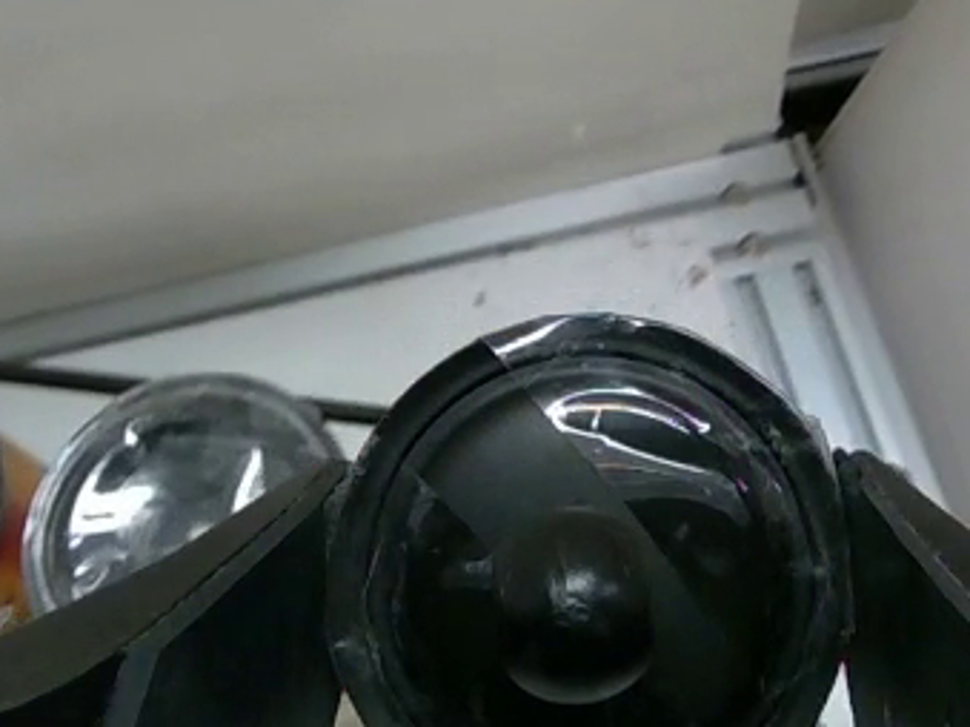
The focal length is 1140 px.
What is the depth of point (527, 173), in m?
0.55
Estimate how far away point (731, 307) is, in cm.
54.4
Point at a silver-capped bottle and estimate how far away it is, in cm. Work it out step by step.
Location: (161, 485)
Opposite edges: (23, 544), (288, 392)
Size in the image = sqrt((288 - 23)^2 + (544 - 392)^2) = 305 px
Physical size ≈ 5.4 cm
Depth = focal length * physical size / size in the image = 1140 * 5.4 / 305 = 20.2 cm
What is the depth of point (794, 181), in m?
0.58
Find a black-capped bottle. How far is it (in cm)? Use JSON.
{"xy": [576, 613], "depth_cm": 11.9}
